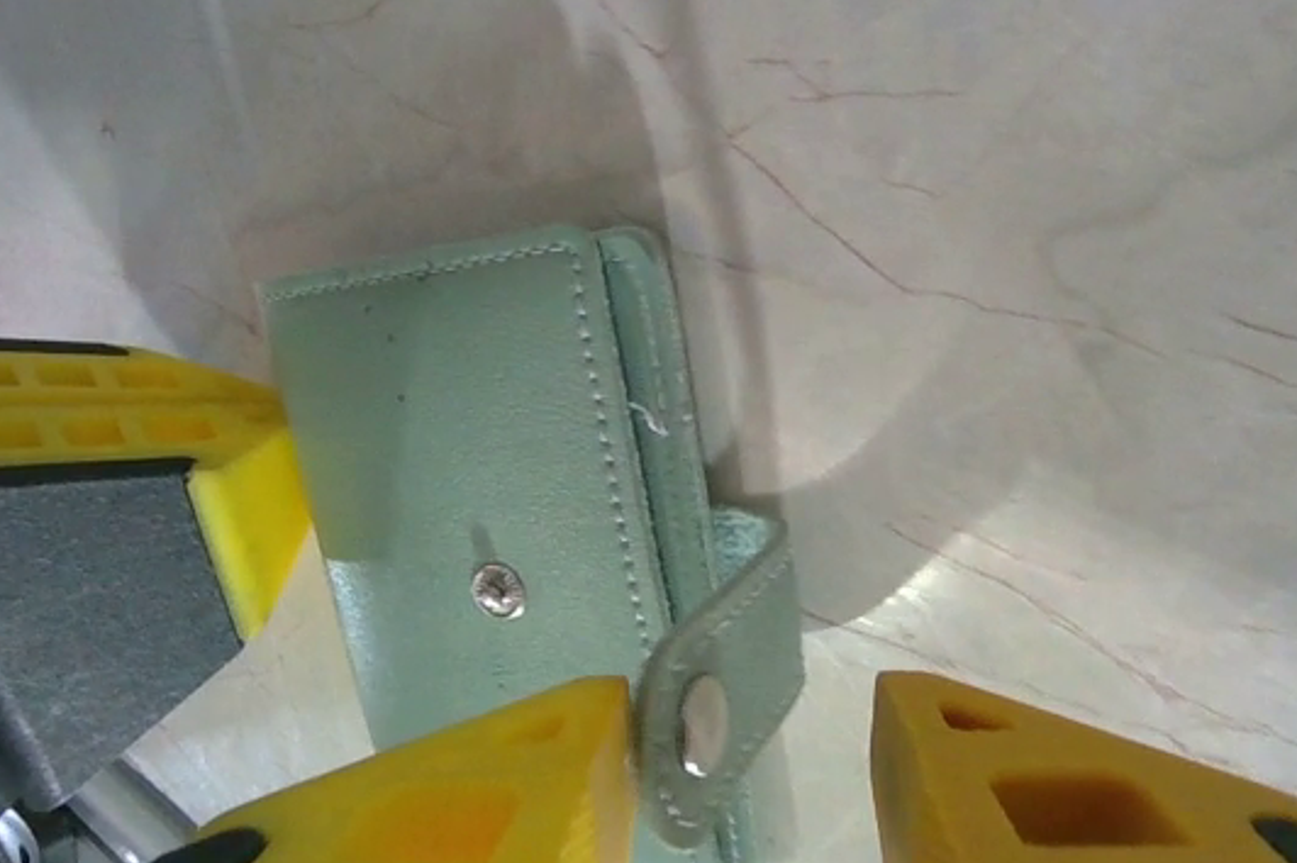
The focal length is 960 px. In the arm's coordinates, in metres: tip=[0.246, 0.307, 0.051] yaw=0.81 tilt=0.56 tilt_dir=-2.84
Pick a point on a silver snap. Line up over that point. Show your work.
Silver snap: pixel (705, 705)
Spot straight below the gripper: (895, 573)
Error right in the image ≈ -0.012 m
Error up in the image ≈ -0.006 m
Image right, in the arm's axes = (cos(yaw), sin(yaw)) = (cos(0.81), sin(0.81)) = (0.689, 0.724)
Image up, in the arm's axes = (-sin(yaw), cos(yaw)) = (-0.724, 0.689)
Move = error right × image right + error up × image up = -0.012 × (0.689, 0.724) + (-0.006) × (-0.724, 0.689) = (-0.004, -0.013) m
Target = tip + move = (0.246, 0.307) + (-0.004, -0.013) = (0.242, 0.294) m
Length of the move = √((-0.004)² + (-0.013)²) = 0.014 m
Lined up to begin with (within 0.02 m)? 0.014 < 0.02, so yes
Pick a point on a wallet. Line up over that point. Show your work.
Wallet: pixel (488, 393)
Spot straight below the gripper: (895, 573)
Error right in the image ≈ -0.056 m
Error up in the image ≈ 0.023 m
Image right, in the arm's axes = (cos(yaw), sin(yaw)) = (cos(0.81), sin(0.81)) = (0.689, 0.724)
Image up, in the arm's axes = (-sin(yaw), cos(yaw)) = (-0.724, 0.689)
Move = error right × image right + error up × image up = -0.056 × (0.689, 0.724) + 0.023 × (-0.724, 0.689) = (-0.055, -0.025) m
Target = tip + move = (0.246, 0.307) + (-0.055, -0.025) = (0.191, 0.282) m
Length of the move = √((-0.055)² + (-0.025)²) = 0.060 m
Lined up to begin with (within 0.02 m)? 0.060 ≥ 0.02, so no
